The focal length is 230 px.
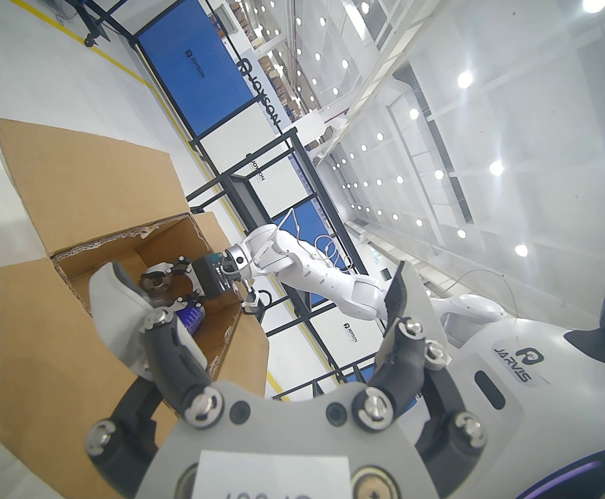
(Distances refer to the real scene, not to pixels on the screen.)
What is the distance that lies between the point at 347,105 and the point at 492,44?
9.090 feet

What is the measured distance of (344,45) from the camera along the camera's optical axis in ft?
14.831

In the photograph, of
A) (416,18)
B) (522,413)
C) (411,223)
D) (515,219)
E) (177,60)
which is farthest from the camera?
(411,223)

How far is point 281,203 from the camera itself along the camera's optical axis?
3.094 m

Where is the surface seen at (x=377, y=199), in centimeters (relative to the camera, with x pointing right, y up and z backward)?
(259.6, 159.8, -662.1)

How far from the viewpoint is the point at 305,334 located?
3.205 metres

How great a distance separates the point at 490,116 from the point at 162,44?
5184mm

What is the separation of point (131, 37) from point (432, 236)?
7.393 meters

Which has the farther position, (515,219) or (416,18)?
(515,219)

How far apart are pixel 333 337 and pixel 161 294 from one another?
125.97 inches

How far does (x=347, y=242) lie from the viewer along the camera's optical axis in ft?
3.478

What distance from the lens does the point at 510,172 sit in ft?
12.413

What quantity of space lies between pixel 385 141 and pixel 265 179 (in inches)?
169.99

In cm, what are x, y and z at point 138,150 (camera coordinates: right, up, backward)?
(-23.0, 15.8, -33.6)

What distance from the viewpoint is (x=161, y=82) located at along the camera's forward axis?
272.9cm

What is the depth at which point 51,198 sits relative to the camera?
192 millimetres

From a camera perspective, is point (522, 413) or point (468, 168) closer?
point (522, 413)

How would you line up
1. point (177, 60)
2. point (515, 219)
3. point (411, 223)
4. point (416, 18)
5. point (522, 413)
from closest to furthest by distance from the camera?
point (522, 413) < point (177, 60) < point (416, 18) < point (515, 219) < point (411, 223)

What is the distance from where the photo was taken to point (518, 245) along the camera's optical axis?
4.265m

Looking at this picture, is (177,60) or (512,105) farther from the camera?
(512,105)

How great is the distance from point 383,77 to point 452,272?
5.006m

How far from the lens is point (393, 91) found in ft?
15.658

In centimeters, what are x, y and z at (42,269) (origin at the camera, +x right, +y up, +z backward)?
(-19.5, -1.2, -16.6)
